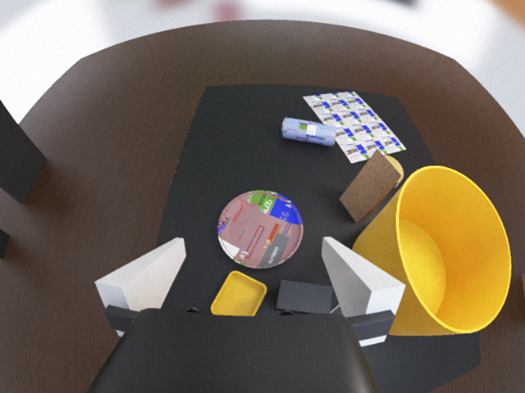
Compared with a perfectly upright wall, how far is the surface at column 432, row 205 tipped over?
0 degrees
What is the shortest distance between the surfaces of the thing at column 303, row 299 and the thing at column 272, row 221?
3.5 cm
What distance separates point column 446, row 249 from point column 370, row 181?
25.1 cm
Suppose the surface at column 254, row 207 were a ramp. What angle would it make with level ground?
0 degrees
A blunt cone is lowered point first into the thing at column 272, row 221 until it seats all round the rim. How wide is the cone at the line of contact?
15.5 cm
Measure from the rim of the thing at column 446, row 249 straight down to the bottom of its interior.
18.3 cm
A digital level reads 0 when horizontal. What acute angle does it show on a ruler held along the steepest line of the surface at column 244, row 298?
0 degrees
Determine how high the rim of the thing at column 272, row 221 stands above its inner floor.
1.3 cm
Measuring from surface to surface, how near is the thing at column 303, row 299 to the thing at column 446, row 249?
5.5 cm
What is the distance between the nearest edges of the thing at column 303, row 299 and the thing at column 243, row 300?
1.8 cm
